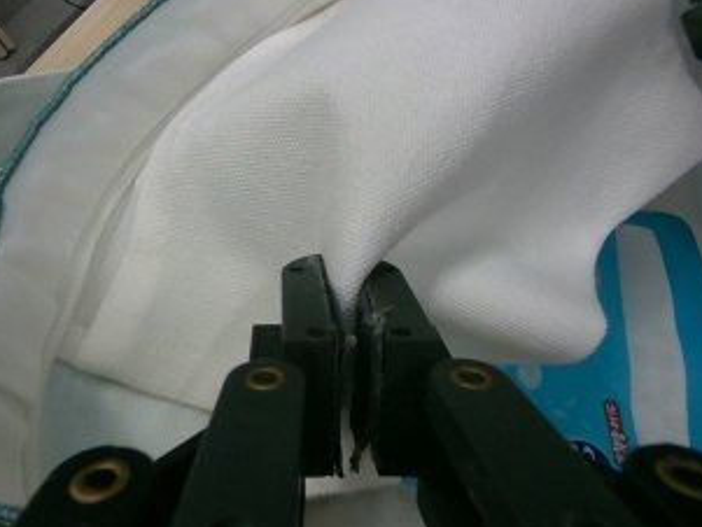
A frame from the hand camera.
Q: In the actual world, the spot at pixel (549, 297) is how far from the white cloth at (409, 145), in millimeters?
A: approx 58 mm
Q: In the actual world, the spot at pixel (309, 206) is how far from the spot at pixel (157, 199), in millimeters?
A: approx 57 mm
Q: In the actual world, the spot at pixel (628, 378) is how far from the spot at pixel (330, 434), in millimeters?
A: approx 198 mm
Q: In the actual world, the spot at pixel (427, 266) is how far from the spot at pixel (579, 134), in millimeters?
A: approx 53 mm
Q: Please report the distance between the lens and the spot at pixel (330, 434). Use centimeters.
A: It's roughly 8.5 cm from the lens.
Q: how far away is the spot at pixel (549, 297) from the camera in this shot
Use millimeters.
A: Somewhere near 138 mm.
